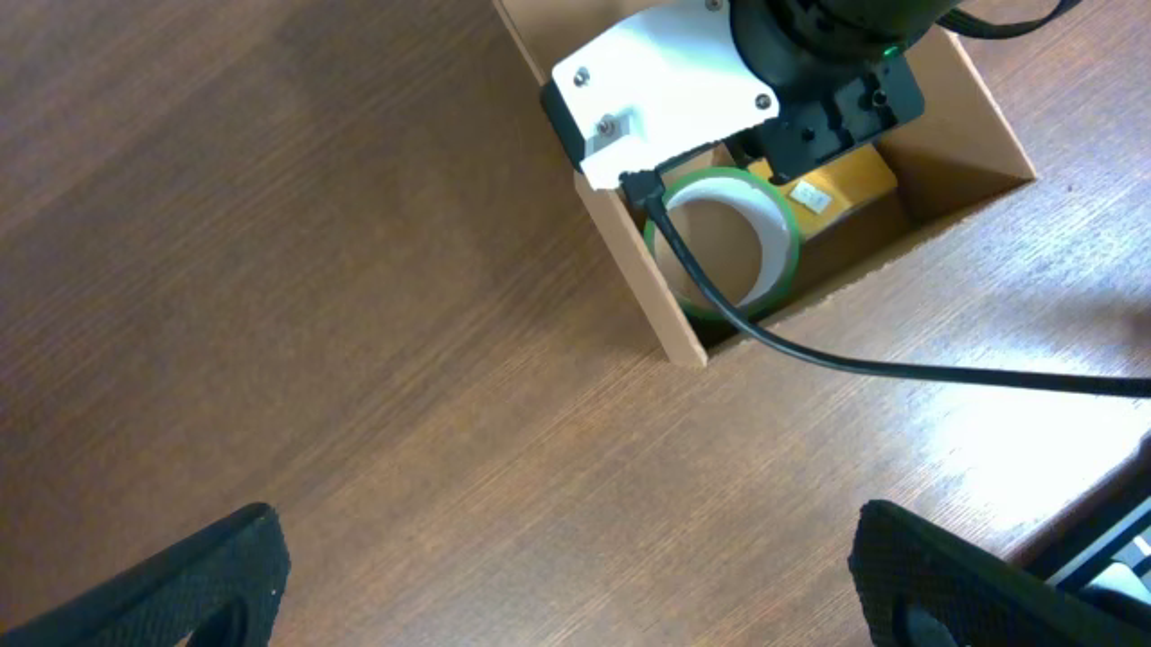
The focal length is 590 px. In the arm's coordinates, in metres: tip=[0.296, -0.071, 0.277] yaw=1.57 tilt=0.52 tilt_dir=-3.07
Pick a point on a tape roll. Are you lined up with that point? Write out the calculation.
Tape roll: pixel (729, 212)
Where the gripper would land: (591, 404)
Gap right in the image ~ 0.085 m
Gap up in the image ~ 0.121 m
Image right, in the arm's axes = (cos(yaw), sin(yaw)) = (cos(1.57), sin(1.57)) = (0.001, 1.000)
Image up, in the arm's axes = (-sin(yaw), cos(yaw)) = (-1.000, 0.001)
Move = gap right * image right + gap up * image up = 0.085 * (0.001, 1.000) + 0.121 * (-1.000, 0.001) = (-0.121, 0.085) m
Goal = tip + move = (0.296, -0.071) + (-0.121, 0.085) = (0.175, 0.014) m
Distance to move = sqrt((-0.121)**2 + 0.085**2) = 0.148 m
Lined up (within 0.02 m)? 0.148 >= 0.02, so no
